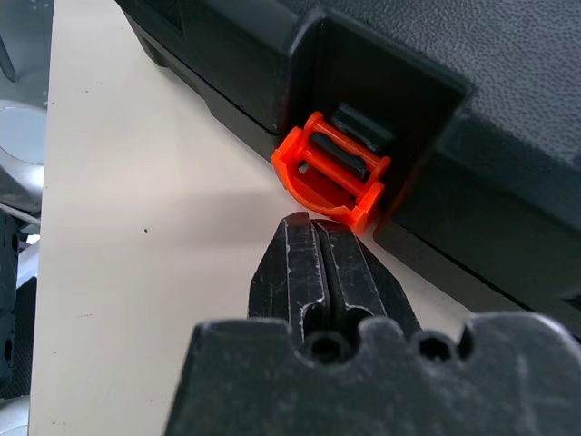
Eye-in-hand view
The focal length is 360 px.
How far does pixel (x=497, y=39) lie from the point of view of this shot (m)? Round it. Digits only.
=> 0.07
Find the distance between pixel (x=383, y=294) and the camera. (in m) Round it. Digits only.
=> 0.07
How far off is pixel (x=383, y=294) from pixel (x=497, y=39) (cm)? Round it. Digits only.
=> 6
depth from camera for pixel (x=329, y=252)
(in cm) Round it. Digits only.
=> 8
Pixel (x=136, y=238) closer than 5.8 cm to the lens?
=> no
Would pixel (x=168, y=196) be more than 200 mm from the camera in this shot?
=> no
